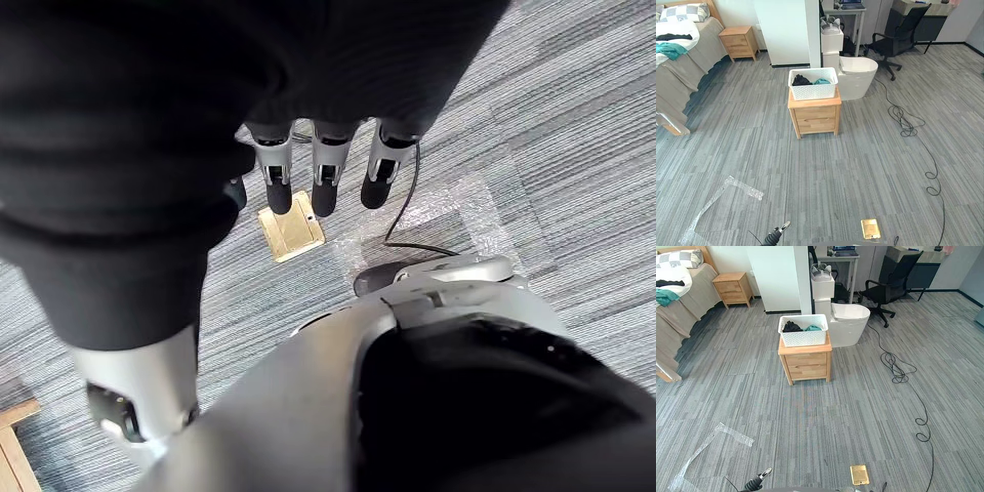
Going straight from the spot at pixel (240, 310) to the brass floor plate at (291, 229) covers 20.2 centimeters.
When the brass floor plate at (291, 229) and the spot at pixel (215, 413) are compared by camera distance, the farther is the brass floor plate at (291, 229).
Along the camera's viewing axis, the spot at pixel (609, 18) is 50.2 centimeters out.
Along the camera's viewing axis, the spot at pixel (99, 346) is 6.1 centimeters out.
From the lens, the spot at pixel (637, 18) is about 49.3 centimeters away.
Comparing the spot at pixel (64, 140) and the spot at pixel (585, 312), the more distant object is the spot at pixel (585, 312).
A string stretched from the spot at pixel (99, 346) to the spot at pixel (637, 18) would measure 83.6 centimeters.
